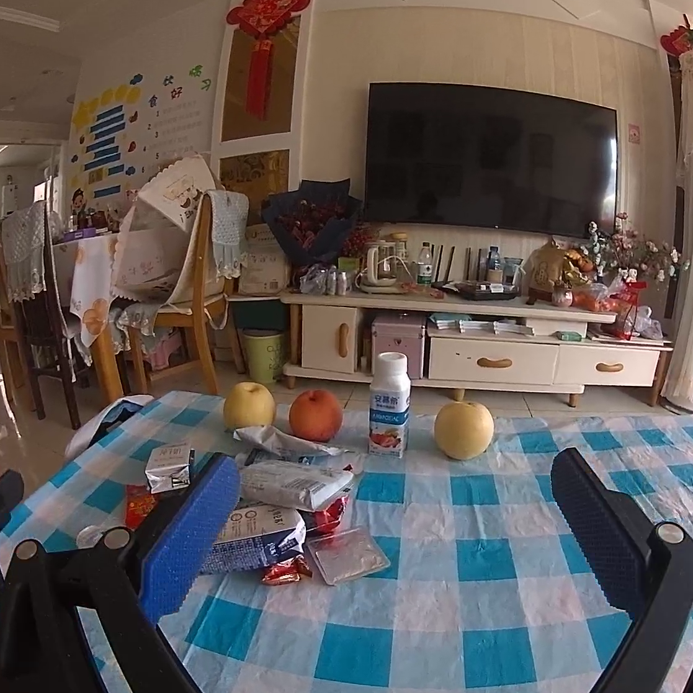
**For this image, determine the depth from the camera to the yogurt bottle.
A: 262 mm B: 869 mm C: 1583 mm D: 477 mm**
D: 477 mm

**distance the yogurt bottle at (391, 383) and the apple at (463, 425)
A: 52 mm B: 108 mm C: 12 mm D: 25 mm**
B: 108 mm

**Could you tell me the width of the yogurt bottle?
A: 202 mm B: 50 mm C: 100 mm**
B: 50 mm

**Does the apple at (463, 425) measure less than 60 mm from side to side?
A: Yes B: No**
B: No

